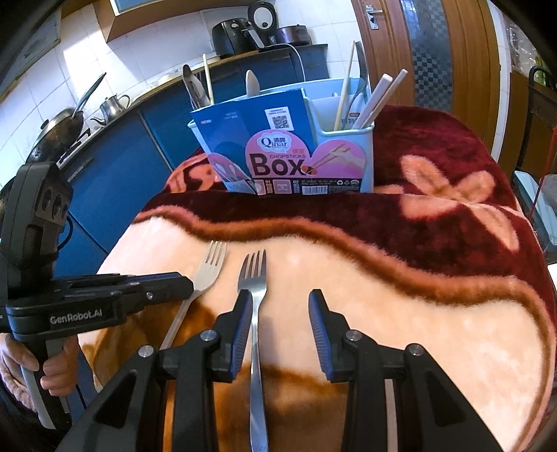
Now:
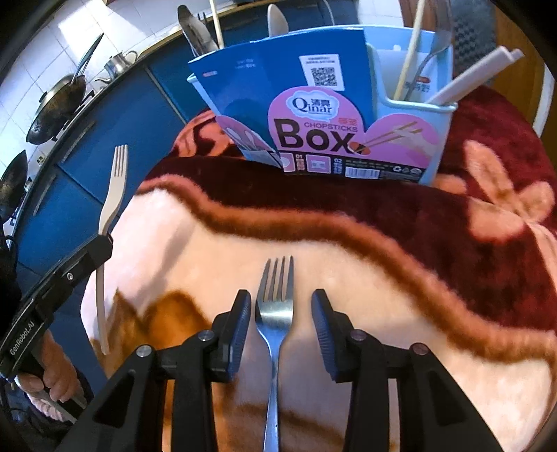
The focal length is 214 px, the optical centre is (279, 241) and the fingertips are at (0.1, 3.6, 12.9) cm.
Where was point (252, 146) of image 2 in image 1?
[234, 177]
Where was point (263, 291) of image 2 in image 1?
[243, 274]
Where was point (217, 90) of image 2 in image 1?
[209, 134]
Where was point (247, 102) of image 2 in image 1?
[231, 143]
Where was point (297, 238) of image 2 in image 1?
[268, 237]
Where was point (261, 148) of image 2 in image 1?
[241, 178]
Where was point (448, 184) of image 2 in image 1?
[387, 191]
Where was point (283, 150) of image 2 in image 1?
[256, 178]
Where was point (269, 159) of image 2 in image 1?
[246, 187]
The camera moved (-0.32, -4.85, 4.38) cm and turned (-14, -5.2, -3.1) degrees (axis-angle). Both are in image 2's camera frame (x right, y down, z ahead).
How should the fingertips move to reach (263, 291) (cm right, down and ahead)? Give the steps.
Match in image 1: (243, 274)
Lens distortion: small
Corrected for the turn = (243, 274) rotated by (14, 5.2, 3.1) degrees = (263, 220)
Shift in y = 220 − 291 = -71 px
Pixels from centre = 220 − 241 = -21 px
Depth = (focal length × move down − pixels from centre × move ahead) ÷ shift = (214 × (-4.85) − (-21) × 4.38) ÷ (-71) = (-1037.9 − (-91.98)) ÷ (-71) = -945.92 ÷ (-71) = 13.3 cm
Right of the camera = (x − centre x) × depth ÷ focal length = (263 − 279) × 13.3 ÷ 214 = -1.0 cm
Down from the camera = (y − centre y) × depth ÷ focal length = (291 − 241) × 13.3 ÷ 214 = 3.1 cm
From the fingertips = (right, down, depth) − fingertips = (-1.0, 3.1, 13.3) − (0.1, 3.6, 12.9) = (-1.1, -0.5, 0.4) cm
Between the fingers? maybe
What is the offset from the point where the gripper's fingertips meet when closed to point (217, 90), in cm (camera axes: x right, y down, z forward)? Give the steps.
Match in image 1: (209, 134)
Lens distortion: too large to triangulate
Depth by eye ≈ 12.2 cm
Right of the camera ≈ -4.5 cm
Down from the camera ≈ -10.9 cm
From the fingertips = (right, down, depth) − fingertips = (-4.5, -10.9, 12.2) − (0.1, 3.6, 12.9) = (-4.6, -14.5, -0.7) cm
Between the fingers? no
